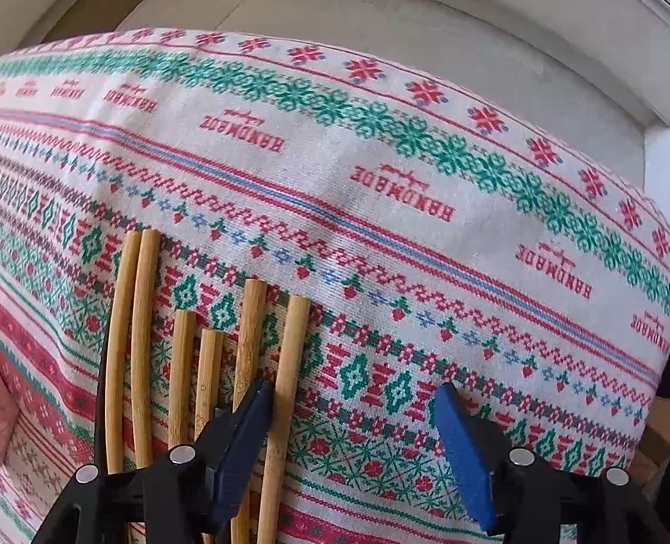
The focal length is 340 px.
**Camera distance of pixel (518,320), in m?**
Approximately 0.107 metres

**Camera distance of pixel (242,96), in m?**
Approximately 0.123 metres

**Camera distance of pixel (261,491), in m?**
Approximately 0.100 metres

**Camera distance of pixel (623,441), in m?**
Approximately 0.096 metres

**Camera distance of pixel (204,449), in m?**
Approximately 0.073 metres

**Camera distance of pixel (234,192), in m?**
Approximately 0.116 metres

